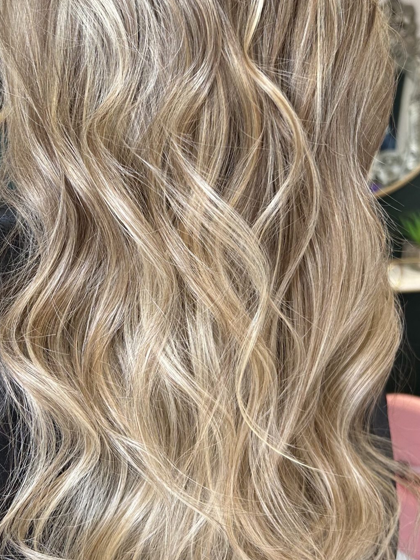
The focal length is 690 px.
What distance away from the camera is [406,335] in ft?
7.15

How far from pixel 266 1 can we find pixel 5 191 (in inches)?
10.4

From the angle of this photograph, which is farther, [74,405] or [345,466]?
[345,466]

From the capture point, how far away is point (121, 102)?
0.51 metres

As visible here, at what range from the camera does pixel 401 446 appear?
1.30 m

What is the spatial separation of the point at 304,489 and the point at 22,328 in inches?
12.2

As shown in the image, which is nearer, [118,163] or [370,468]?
[118,163]

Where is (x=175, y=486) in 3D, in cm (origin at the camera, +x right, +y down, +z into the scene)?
(-3, 16, 56)

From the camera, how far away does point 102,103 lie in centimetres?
51

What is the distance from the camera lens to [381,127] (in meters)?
0.62

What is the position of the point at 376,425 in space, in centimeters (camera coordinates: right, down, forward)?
(17, 15, 75)

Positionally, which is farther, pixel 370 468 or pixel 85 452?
pixel 370 468

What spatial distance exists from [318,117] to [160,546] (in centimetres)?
37

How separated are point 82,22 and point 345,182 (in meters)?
0.26

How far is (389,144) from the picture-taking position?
2.04 m

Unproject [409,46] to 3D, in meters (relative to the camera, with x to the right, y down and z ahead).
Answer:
(0.61, -0.71, 2.05)

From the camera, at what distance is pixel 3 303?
51 cm

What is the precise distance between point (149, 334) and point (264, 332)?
103 millimetres

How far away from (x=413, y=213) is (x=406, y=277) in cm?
29

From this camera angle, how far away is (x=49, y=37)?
512mm

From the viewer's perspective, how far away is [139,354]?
1.76 feet
